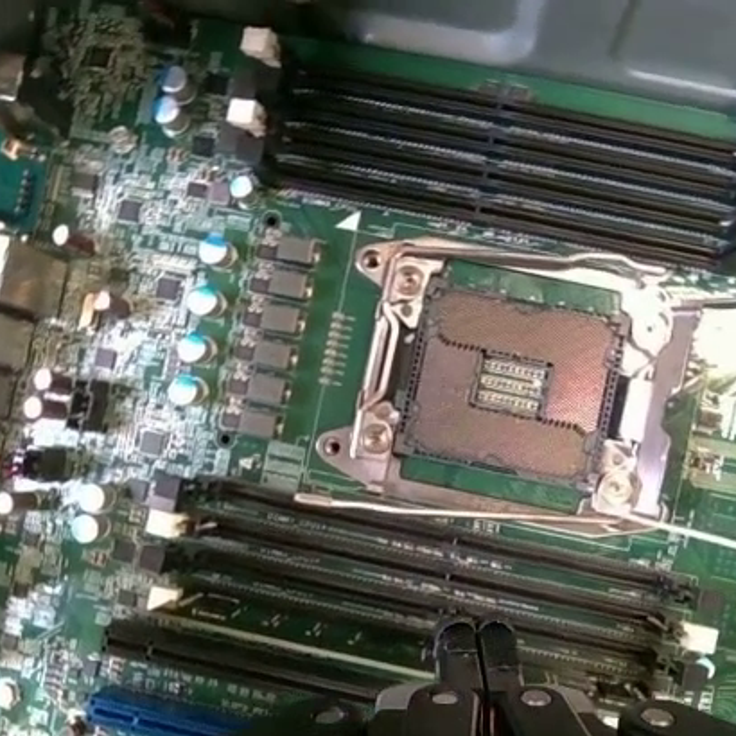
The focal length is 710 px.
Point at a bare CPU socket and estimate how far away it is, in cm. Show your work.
Location: (503, 383)
Endpoints: (410, 366), (612, 404)
Size in the image = sqrt((612 - 410)**2 + (404 - 366)**2) = 206 px
True size ~ 5.9 cm
Distance = focal length * true size / size in the image = 710 * 5.9 / 206 = 20.3 cm
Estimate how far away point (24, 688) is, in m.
0.210
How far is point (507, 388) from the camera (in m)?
0.203
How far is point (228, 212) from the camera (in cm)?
20.9
